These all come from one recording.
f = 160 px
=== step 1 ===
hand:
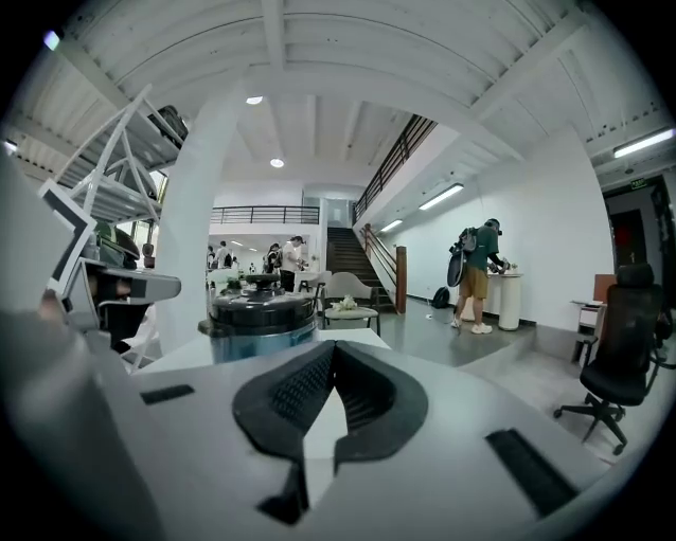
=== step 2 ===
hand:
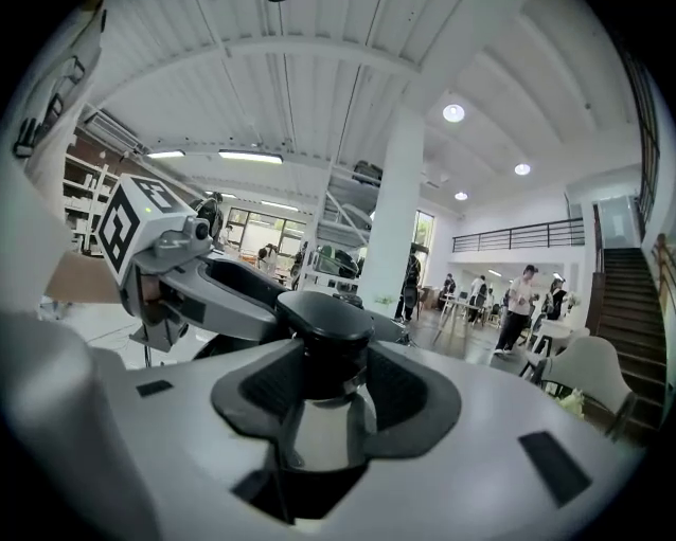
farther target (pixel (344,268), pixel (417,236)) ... Pixel (417,236).
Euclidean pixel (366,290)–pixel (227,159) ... 425 centimeters.
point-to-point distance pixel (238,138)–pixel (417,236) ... 641 centimeters.
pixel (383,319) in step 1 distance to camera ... 260 centimeters.
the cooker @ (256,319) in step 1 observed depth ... 27 centimeters.
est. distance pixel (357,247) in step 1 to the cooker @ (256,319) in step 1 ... 490 centimeters.
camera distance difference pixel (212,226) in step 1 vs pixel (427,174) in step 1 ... 346 centimeters.
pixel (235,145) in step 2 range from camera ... 229 centimeters.
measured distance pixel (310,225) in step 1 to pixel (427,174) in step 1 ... 492 centimeters.
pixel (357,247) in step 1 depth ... 504 centimeters.
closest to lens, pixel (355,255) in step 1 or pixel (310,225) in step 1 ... Pixel (355,255) in step 1.
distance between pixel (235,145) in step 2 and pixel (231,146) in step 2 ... 10 centimeters.
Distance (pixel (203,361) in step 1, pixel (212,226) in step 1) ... 745 centimeters.
